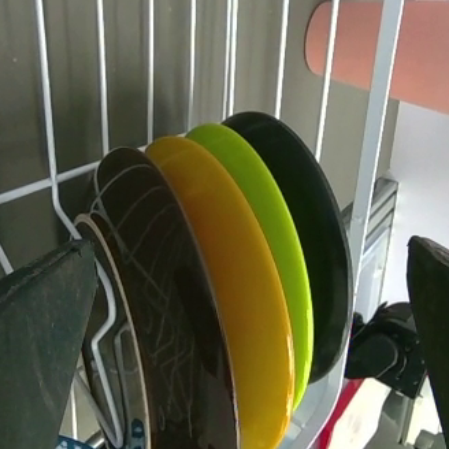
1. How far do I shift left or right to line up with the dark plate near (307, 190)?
Around 2.6 cm to the right.
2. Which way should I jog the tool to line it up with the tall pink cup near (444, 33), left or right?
Should be right.
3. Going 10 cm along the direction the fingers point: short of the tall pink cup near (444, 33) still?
Yes
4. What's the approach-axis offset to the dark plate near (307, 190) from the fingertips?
About 7.0 cm, forward only.
